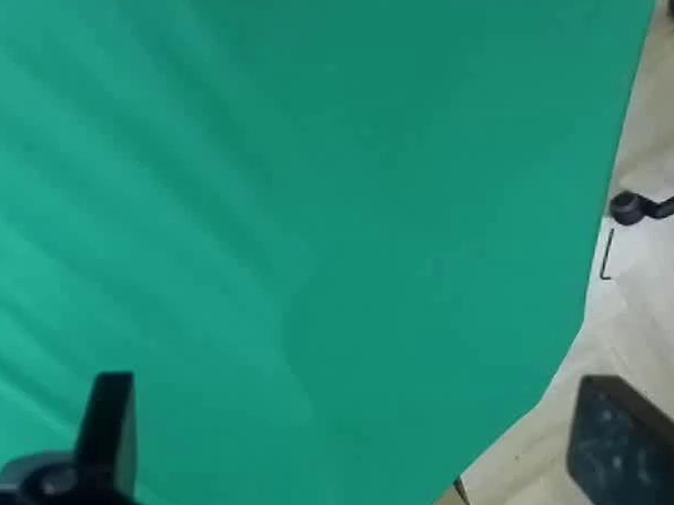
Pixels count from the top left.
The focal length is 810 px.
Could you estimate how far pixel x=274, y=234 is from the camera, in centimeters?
67
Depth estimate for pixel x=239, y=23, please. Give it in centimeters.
59
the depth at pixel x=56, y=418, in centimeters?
67
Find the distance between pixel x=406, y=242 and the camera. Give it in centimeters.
72
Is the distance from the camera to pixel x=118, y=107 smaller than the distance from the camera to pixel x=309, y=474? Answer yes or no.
Yes
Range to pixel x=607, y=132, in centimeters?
74
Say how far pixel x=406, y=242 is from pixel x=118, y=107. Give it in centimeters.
27
